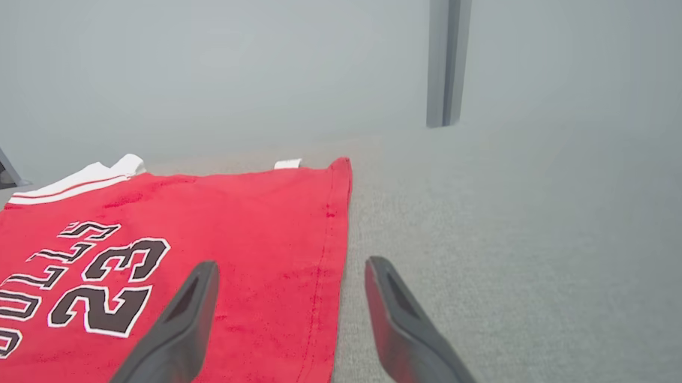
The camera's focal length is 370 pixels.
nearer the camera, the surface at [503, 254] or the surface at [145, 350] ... the surface at [145, 350]
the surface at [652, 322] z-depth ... 22.5 centimetres
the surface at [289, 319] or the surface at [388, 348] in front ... the surface at [388, 348]
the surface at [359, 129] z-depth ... 79.6 centimetres
